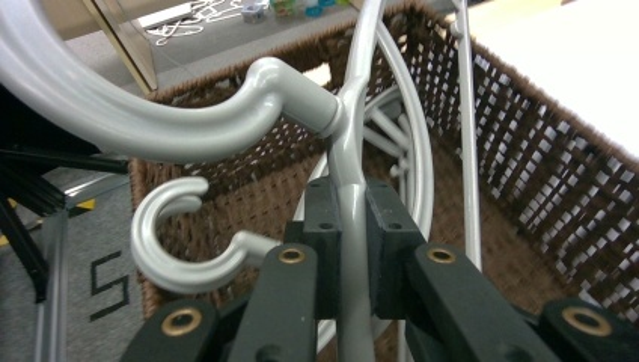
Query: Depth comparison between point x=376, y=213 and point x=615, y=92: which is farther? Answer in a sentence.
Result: Between point x=376, y=213 and point x=615, y=92, the object deeper in the scene is point x=615, y=92.
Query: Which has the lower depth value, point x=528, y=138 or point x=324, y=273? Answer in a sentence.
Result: Between point x=528, y=138 and point x=324, y=273, the one that comes first in depth is point x=324, y=273.
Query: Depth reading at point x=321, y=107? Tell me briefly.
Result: The z-distance from the camera to point x=321, y=107 is 0.095 m.
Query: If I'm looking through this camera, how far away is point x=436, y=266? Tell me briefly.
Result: The range from the camera to point x=436, y=266 is 0.068 m.
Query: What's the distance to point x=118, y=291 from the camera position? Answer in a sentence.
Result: The distance between the camera and point x=118, y=291 comes out to 1.037 m.
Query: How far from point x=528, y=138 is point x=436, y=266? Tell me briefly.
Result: Straight-line distance, point x=436, y=266 to point x=528, y=138: 0.212 m.
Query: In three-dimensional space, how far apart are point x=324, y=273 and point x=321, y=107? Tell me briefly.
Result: distance from point x=324, y=273 to point x=321, y=107 is roughly 0.046 m
